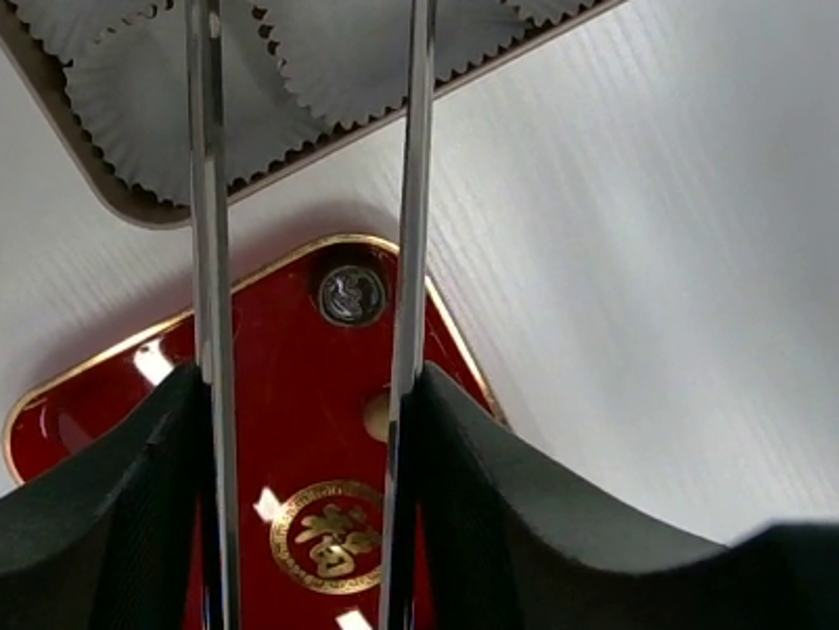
The axial distance from the jaws to the gold emblem is 5.4 cm.
The off-center distance of the gold emblem from the gripper centerline is 0.4 cm to the right.
The forward offset of the red tray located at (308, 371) from the gripper's fingertips along the gripper's pointing direction is 8.9 cm.
